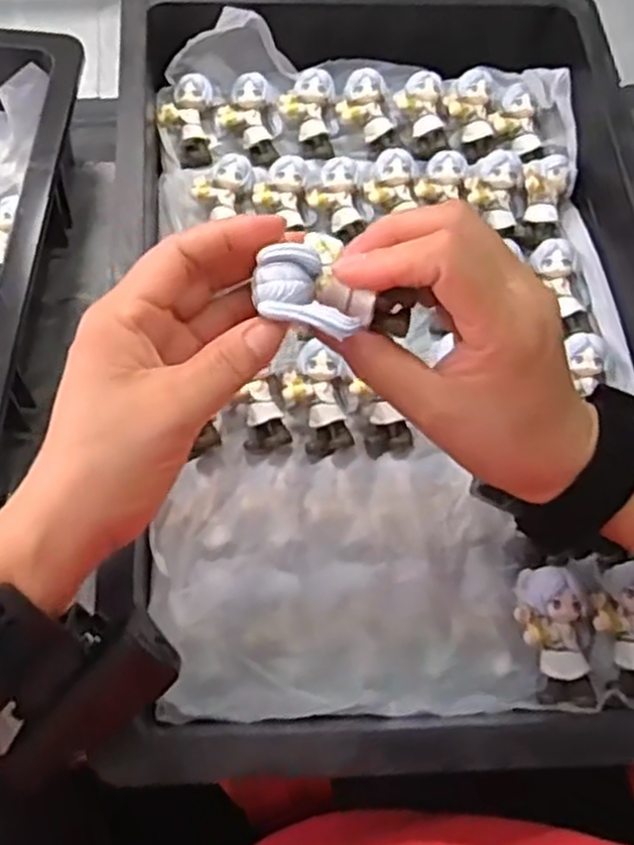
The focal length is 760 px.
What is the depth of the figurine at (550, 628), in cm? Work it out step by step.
Edge pixels: (548, 565), (560, 707)
Physical size ≈ 7.2 cm
Apparent size = √((560 − 548)² + (707 − 565)²) = 143 px
Distance from the camera = focal length × physical size ÷ apparent size = 760 × 7.2 ÷ 143 = 38.3 cm
